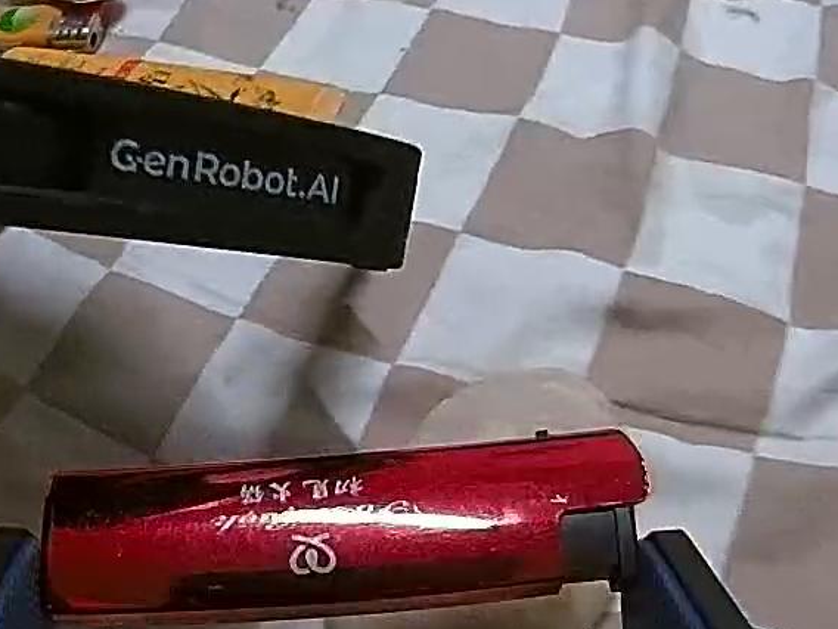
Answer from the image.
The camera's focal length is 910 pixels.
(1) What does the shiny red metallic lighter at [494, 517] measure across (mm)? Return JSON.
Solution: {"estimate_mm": 20}
